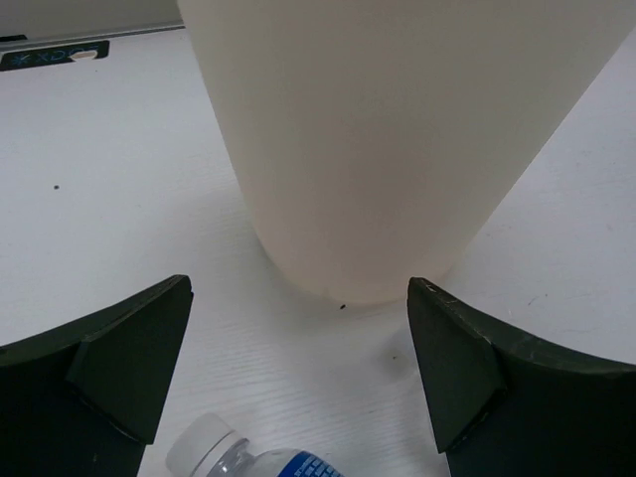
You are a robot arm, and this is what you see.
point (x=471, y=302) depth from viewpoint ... 25.1 cm
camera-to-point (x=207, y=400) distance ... 22.1 cm
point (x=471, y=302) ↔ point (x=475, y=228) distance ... 6.6 cm
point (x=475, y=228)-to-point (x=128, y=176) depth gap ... 11.2 cm
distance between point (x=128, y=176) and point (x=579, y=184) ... 36.1 cm
